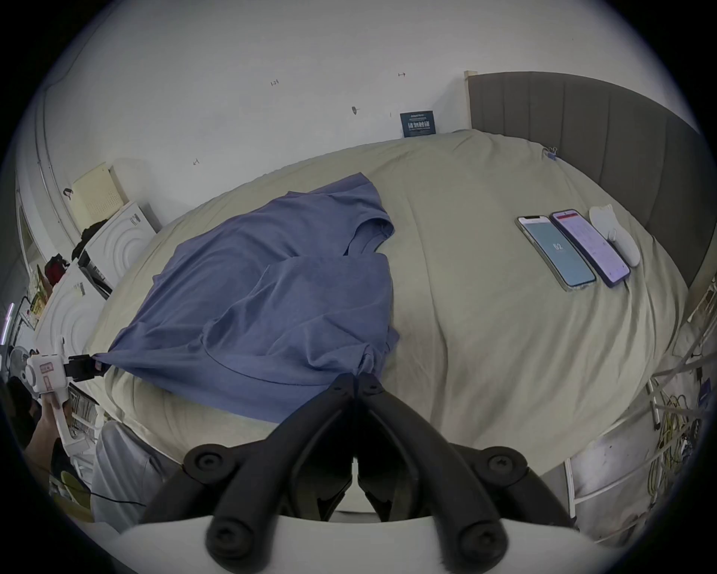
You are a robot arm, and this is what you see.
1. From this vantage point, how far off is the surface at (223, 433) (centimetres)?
15.6 centimetres
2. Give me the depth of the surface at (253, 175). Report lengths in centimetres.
101.7 centimetres
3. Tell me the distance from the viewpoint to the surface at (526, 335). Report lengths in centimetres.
15.7 centimetres
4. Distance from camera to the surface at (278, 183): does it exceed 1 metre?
no
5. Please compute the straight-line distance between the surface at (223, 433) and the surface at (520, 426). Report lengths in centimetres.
27.4 centimetres
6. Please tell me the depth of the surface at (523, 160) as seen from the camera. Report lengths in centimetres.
36.6 centimetres
